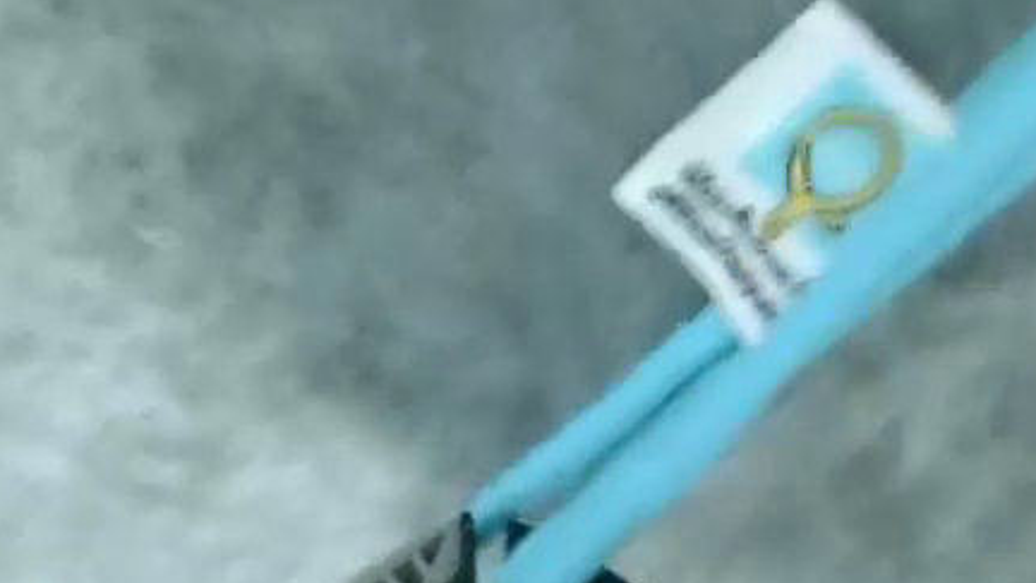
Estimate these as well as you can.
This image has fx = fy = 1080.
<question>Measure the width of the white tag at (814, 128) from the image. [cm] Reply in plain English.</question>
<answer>Side to side, the width of the white tag at (814, 128) is about 1.9 centimetres.</answer>
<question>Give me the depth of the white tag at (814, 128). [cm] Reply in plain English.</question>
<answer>The white tag at (814, 128) sits 11.0 centimetres from the camera.</answer>
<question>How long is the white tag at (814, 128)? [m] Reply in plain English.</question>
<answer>In the real world, the longest dimension of the white tag at (814, 128) is about 0.029 metres.</answer>
